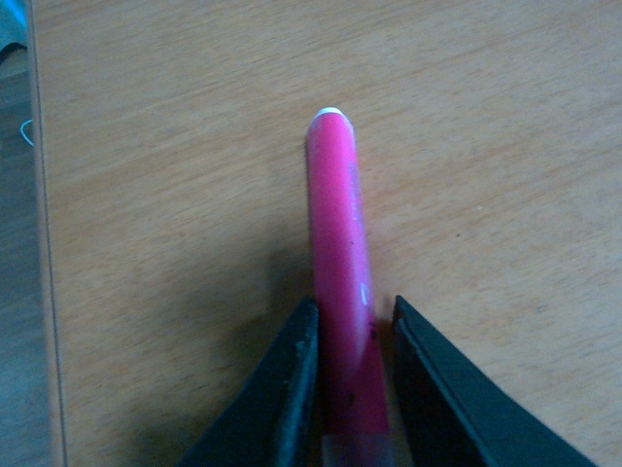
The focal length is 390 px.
> Ranking the surface at (x=71, y=116) and the marker at (x=335, y=215) by distance from the camera, which comes out farther? Write "not visible" for anything that's not in the picture.
the surface at (x=71, y=116)
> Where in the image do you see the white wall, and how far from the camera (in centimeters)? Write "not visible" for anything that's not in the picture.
not visible
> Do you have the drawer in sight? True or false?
false
